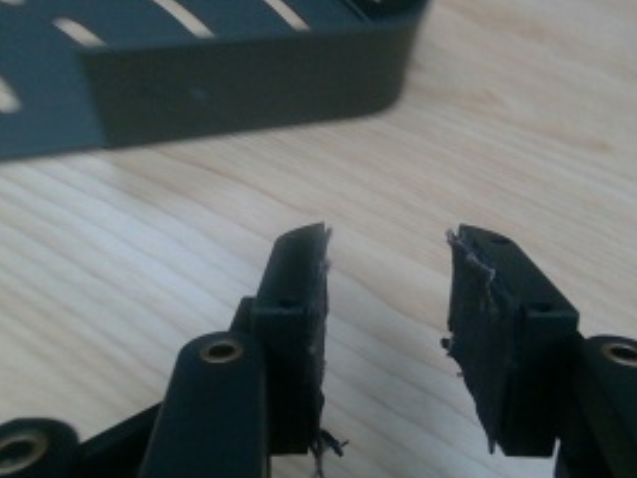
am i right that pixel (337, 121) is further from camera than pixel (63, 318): yes
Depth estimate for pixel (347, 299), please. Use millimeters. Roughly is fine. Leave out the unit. 156
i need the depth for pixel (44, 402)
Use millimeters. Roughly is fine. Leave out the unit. 131
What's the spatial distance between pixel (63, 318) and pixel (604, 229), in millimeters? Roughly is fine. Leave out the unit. 178
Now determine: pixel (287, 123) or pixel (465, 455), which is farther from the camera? pixel (287, 123)
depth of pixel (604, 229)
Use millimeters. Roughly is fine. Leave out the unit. 183
